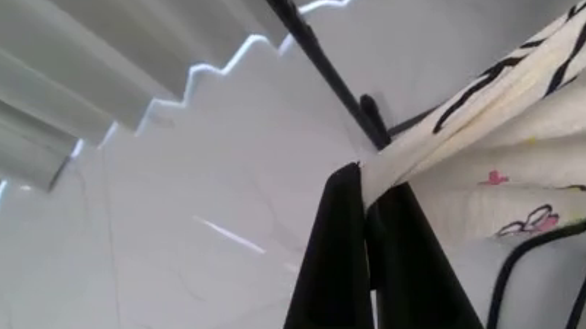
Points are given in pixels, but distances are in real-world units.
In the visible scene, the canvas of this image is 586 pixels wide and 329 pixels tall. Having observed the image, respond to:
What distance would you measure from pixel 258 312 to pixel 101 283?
0.563 m

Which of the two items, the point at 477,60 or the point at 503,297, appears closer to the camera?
the point at 503,297

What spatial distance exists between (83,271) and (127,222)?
8.25 inches

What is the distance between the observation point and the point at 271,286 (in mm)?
1200

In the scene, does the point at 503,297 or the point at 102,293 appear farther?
the point at 102,293

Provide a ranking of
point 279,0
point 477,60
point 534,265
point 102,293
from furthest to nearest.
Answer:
point 102,293, point 477,60, point 534,265, point 279,0

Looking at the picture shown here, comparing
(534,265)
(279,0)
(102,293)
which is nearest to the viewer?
(279,0)

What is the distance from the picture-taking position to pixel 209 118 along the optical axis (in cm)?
152.7

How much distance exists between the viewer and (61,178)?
5.615 ft

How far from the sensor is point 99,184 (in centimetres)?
162.2

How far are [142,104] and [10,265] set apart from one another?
2.391ft

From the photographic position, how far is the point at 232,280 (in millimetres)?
1260

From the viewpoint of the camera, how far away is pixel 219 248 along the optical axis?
4.329 ft

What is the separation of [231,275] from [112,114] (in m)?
0.686

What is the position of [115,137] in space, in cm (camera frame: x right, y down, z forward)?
(-60.2, -9.0, 166.9)

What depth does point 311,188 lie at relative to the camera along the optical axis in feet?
4.144

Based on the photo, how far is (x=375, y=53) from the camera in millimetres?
1347

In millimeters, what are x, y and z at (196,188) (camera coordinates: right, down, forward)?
(-285, 74, 1440)

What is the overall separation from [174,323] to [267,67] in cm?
80.7

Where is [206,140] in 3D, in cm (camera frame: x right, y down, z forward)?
(-26.3, -7.2, 149.5)

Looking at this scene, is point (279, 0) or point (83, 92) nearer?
point (279, 0)

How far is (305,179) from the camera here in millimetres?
1283

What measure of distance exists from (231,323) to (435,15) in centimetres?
100.0
